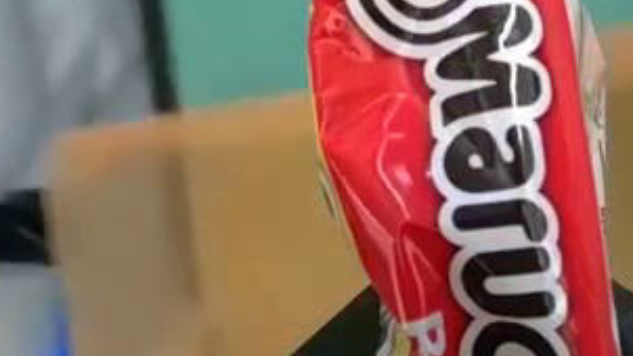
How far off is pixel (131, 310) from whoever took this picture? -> around 0.329 m
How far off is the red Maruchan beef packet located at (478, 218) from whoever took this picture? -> around 0.062 m
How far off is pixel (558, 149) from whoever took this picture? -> around 0.062 m
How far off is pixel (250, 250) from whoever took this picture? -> around 0.324 m
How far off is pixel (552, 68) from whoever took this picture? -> around 0.063 m
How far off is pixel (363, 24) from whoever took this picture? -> around 0.069 m
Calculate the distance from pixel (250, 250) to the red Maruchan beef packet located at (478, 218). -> around 0.267 m
